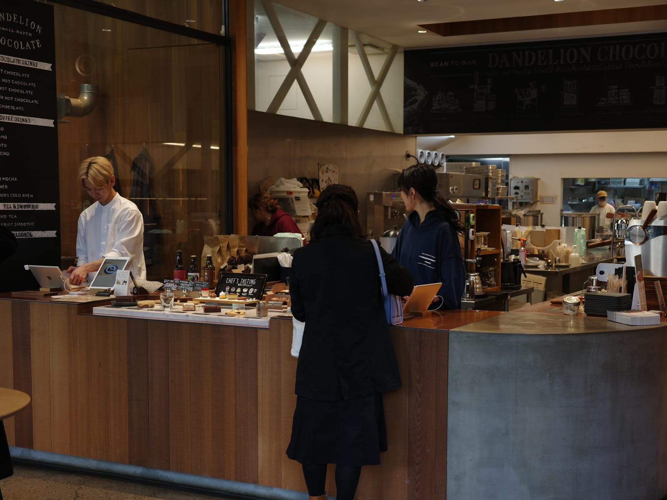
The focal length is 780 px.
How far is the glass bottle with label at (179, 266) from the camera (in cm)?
483.6
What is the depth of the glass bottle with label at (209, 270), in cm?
511.7
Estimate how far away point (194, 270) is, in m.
4.836
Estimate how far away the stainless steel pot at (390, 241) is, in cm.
646.9
